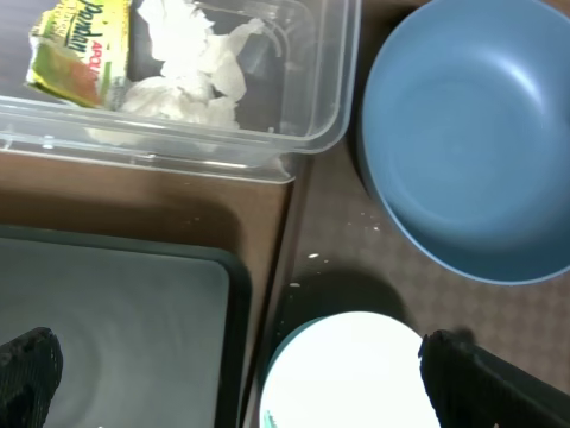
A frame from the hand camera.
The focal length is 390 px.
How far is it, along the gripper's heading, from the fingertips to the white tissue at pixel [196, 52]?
Still 20.4 centimeters.
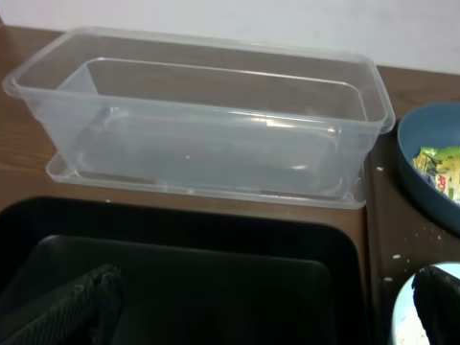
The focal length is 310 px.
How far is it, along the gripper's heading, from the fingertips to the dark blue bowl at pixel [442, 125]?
Still 30.2 centimeters.
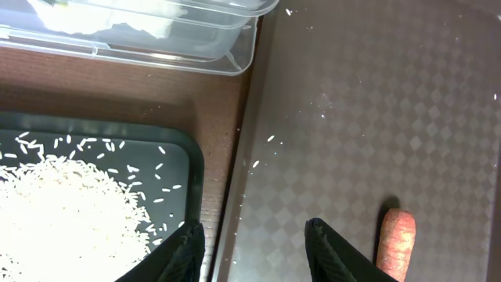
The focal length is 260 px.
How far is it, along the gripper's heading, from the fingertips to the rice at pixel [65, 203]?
Still 7.1 centimeters.
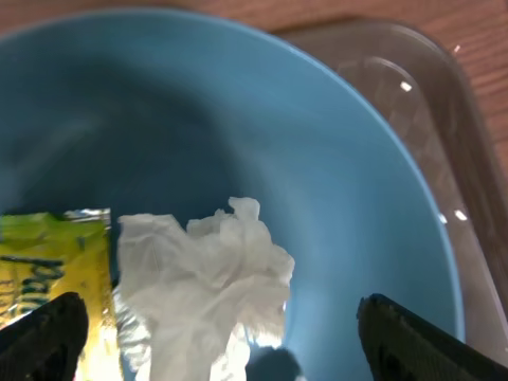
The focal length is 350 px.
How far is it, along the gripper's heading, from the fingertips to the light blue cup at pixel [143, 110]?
Still 7.7 centimeters.
